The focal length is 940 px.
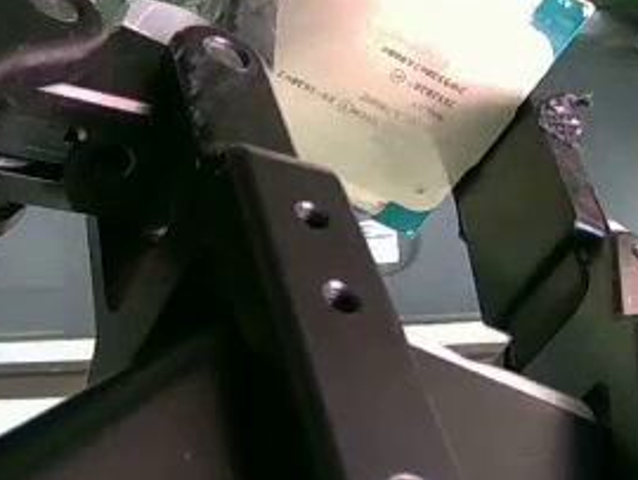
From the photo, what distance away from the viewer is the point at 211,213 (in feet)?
0.303

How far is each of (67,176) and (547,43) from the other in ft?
0.238

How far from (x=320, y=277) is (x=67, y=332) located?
154 mm

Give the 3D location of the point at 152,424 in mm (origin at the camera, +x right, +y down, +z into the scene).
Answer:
(-12, 13, 71)

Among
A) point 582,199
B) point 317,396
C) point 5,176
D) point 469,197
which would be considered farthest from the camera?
point 469,197

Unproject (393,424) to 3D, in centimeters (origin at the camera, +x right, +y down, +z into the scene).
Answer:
(0.6, 1.3, 7.2)

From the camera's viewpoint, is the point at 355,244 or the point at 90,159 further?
the point at 90,159

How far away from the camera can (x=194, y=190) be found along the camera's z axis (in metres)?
0.098

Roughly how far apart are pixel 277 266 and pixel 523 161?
69 mm

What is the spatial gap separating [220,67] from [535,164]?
50 mm

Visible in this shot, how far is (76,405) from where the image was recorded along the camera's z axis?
71 millimetres

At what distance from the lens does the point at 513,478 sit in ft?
0.269

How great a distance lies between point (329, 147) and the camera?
149 mm

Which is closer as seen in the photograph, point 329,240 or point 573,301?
point 329,240

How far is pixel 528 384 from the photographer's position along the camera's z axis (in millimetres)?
95

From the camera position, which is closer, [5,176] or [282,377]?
[282,377]

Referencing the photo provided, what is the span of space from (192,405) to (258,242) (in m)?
0.016

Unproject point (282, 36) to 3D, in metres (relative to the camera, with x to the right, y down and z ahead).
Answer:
(-0.006, -0.031, 0.140)

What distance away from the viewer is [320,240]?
8.6 centimetres

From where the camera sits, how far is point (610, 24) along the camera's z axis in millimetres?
317

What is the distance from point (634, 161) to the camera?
26.7 centimetres

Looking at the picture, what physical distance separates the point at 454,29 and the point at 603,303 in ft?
0.159

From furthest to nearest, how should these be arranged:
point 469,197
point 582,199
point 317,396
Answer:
point 469,197, point 582,199, point 317,396
